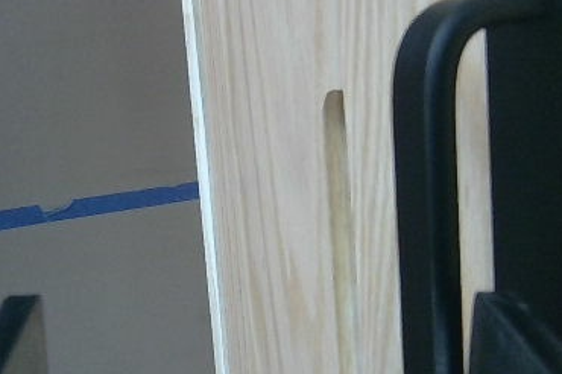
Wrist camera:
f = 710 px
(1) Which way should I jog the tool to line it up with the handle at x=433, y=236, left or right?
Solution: Right
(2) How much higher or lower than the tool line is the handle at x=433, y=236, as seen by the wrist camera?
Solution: Up by 0.024 m
